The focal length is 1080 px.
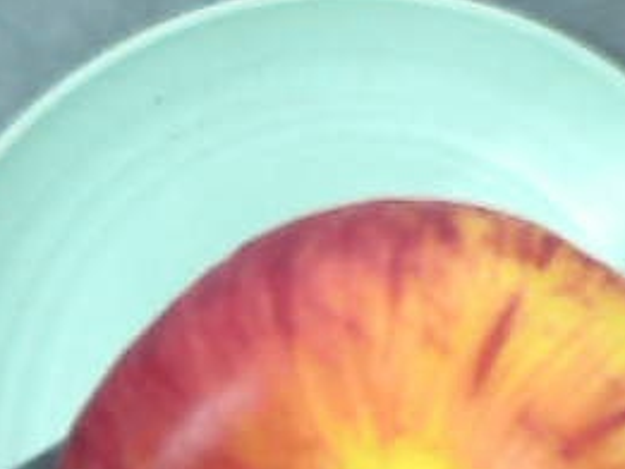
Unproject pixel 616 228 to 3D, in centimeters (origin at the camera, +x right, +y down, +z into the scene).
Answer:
(6.9, -0.1, 24.0)

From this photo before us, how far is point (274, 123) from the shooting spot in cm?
26.7

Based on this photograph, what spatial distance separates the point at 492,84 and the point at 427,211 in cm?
15.7

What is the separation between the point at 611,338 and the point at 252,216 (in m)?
0.179

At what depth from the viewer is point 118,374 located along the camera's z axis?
99mm

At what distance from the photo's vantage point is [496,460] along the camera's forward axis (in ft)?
0.281

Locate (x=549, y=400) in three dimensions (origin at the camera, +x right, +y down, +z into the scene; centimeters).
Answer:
(1.9, 1.4, 8.6)

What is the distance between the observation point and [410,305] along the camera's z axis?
8.9cm

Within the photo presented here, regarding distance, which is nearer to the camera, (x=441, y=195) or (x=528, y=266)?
(x=528, y=266)

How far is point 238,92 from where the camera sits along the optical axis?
26.9cm

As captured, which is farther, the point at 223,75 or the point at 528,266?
the point at 223,75

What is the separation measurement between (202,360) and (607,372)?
0.034m

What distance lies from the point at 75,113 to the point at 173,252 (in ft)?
0.142

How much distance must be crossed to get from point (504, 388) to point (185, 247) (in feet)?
0.604

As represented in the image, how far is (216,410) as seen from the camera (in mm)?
89

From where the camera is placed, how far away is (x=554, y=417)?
86 mm

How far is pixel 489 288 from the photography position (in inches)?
3.52

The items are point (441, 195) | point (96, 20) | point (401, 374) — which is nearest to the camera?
point (401, 374)

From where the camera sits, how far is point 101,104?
273 mm

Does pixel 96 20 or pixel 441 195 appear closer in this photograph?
pixel 441 195

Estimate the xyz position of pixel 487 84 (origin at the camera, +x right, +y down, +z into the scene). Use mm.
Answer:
(41, -35, 248)

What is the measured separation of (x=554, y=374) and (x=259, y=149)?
0.609ft

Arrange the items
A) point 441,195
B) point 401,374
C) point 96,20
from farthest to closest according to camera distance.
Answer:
point 96,20 → point 441,195 → point 401,374
